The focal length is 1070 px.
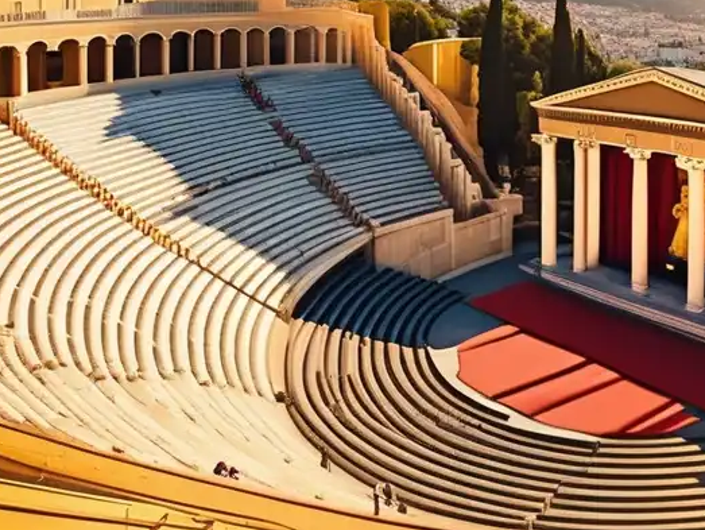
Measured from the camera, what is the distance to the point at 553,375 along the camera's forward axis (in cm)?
2417

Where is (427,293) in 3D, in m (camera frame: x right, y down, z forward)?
(2.15, 0.81, 30.23)

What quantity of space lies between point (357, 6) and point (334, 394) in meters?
24.8

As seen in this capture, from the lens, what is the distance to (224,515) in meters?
10.1

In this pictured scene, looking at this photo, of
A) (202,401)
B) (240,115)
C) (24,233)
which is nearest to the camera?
(202,401)

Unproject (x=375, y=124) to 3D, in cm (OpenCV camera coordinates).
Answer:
(83, -486, 3733)

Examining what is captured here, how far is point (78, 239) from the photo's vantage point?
24502 mm

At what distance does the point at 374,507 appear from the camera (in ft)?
54.1

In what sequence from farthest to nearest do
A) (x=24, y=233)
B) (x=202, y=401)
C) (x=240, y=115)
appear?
(x=240, y=115), (x=24, y=233), (x=202, y=401)

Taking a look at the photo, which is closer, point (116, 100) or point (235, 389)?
point (235, 389)

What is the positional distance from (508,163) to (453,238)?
25.5 ft

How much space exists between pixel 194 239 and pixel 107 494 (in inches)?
718

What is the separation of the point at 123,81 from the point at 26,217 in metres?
12.2

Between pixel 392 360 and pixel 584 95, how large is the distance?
1008cm

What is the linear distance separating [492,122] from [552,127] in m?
8.02

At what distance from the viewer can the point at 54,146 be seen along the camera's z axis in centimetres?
2877

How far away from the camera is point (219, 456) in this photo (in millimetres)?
16648

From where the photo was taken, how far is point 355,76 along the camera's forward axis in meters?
40.7

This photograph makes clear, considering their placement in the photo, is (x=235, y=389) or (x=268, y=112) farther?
(x=268, y=112)

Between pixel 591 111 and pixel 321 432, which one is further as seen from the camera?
pixel 591 111

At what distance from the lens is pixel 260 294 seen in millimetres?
25885

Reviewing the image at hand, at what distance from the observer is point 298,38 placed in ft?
140

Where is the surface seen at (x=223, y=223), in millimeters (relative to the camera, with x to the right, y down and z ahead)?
(-3352, -1084, 28556)
